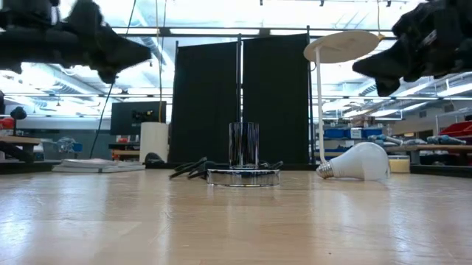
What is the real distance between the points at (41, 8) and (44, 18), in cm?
1.9
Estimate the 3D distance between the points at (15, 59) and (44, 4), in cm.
10.1
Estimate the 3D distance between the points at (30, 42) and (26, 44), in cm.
0.6
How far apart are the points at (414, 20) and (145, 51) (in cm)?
44.9
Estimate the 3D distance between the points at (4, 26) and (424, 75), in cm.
67.5
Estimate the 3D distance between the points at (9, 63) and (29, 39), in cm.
4.7
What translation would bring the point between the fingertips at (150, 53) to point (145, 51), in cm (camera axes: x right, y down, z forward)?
-0.1, 0.2, -1.9
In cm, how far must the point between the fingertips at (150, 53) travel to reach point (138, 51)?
3.0
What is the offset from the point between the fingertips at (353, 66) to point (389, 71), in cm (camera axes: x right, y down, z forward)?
4.5, 1.5, -2.4
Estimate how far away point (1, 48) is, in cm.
38.0
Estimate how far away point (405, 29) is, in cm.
40.6
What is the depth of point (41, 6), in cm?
38.5
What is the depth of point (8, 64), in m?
0.36
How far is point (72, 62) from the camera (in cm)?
40.3
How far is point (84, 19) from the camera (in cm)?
33.5
